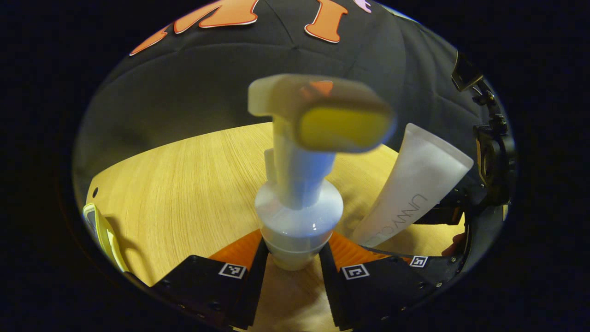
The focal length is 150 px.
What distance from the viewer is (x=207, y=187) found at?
0.750ft

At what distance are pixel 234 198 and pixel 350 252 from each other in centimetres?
19.5

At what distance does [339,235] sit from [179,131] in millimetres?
475

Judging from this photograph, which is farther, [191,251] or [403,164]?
[191,251]

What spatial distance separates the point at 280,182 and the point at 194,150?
1.169 feet

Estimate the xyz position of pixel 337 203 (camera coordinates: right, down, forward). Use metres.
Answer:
(0.025, 0.024, 0.081)

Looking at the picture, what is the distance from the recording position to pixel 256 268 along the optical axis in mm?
70

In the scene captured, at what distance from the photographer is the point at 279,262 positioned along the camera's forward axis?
11.9 cm

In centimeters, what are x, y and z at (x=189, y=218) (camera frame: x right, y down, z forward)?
(-16.4, 9.0, 17.1)

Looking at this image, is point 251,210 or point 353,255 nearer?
point 353,255

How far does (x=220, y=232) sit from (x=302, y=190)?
175 mm

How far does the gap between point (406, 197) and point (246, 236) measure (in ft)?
0.470

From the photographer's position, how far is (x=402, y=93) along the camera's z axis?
58.7 cm

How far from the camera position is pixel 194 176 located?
0.798 feet

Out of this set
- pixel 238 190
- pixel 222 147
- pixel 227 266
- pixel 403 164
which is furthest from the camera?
pixel 222 147

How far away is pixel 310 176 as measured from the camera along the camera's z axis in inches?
2.41

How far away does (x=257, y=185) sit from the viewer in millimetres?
252

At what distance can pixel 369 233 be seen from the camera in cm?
12.8

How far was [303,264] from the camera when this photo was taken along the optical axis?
12.1cm

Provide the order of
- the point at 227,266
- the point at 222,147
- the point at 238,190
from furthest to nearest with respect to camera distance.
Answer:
the point at 222,147 > the point at 238,190 > the point at 227,266

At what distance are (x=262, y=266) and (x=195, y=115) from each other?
0.436 m

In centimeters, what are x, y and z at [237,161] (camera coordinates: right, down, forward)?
(-12.3, -1.5, 29.8)

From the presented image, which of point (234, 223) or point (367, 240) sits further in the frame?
point (234, 223)
